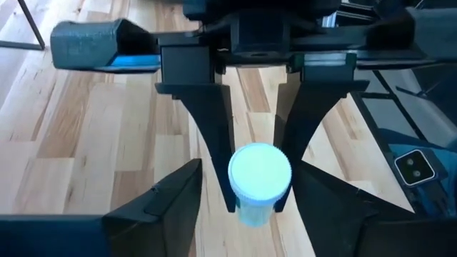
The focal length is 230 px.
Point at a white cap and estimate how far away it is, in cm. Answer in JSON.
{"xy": [259, 165], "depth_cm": 9.5}
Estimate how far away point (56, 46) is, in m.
0.096
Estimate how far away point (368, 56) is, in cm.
11.5
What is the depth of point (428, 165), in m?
0.317
